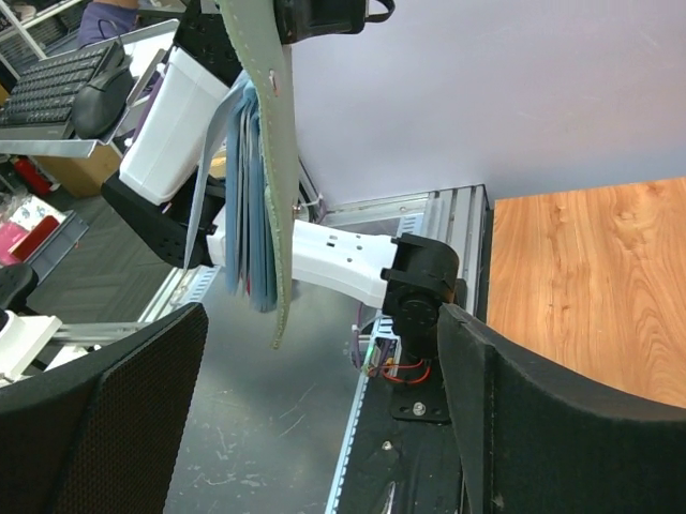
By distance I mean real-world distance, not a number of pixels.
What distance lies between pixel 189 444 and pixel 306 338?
0.649 ft

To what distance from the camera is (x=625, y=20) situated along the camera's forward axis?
532 millimetres

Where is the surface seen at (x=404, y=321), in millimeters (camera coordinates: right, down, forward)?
(62, 65, 468)

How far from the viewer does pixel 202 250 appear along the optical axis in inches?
18.87

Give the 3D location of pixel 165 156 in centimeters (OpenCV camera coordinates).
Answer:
(-15.9, -9.0, 41.0)

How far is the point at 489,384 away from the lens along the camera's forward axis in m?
0.100

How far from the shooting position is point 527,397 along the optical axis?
0.262 ft

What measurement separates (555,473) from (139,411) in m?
0.082

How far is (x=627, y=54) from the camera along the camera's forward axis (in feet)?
1.820

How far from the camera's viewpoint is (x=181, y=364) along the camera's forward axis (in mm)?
125

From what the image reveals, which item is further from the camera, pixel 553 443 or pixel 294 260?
pixel 294 260

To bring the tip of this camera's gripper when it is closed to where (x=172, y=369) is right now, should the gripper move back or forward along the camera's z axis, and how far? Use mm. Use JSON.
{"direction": "back", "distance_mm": 30}

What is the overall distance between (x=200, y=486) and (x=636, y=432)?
22.49 inches

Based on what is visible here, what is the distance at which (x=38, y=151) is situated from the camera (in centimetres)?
56.5

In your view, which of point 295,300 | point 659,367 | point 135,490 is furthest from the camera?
point 295,300

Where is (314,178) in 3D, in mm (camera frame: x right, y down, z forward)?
(-51, -140, 819)

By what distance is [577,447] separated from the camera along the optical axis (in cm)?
6.3

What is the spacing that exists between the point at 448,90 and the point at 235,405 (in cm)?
51.7

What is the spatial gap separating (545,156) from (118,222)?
10.600 feet

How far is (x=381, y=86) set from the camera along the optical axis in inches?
26.15

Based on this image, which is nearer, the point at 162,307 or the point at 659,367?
the point at 659,367

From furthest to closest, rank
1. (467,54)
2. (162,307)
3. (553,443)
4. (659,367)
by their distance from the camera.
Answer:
(162,307) → (467,54) → (659,367) → (553,443)

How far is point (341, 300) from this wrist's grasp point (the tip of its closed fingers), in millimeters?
521

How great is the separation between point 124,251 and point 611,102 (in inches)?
113.33

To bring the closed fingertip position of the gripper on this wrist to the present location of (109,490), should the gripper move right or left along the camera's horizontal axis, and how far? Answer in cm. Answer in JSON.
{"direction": "left", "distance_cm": 3.8}

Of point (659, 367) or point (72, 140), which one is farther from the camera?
point (72, 140)

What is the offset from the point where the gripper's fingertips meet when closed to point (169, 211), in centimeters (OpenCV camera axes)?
(-16.9, -6.5, 31.6)
